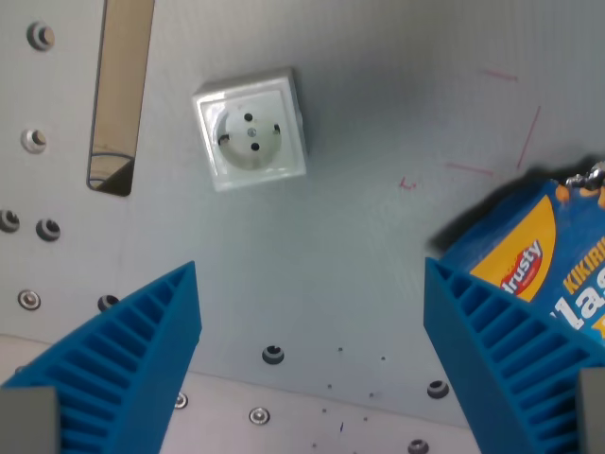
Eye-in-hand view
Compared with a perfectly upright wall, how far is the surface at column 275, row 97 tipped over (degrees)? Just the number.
73
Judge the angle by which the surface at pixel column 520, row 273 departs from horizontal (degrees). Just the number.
2
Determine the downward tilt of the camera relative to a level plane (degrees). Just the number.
70
